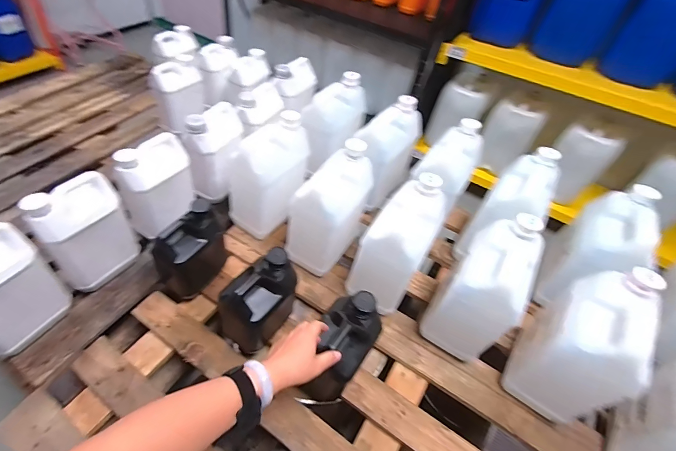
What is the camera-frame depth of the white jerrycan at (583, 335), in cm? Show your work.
Edge pixels: (505, 364), (653, 364)
Actual size across the line of sight ≈ 27.6 cm
Apparent size = 653 - 505 = 148 px
Focal length ≈ 350 px
Distance = focal length × actual size / apparent size = 350 × 27.6 / 148 = 65.3 cm
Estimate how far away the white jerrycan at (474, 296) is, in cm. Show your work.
Edge pixels: (536, 216), (448, 353)
Actual size across the line of sight ≈ 33.2 cm
Apparent size = √((536 - 448)² + (353 - 216)²) = 163 px
Distance = focal length × actual size / apparent size = 350 × 33.2 / 163 = 71.3 cm
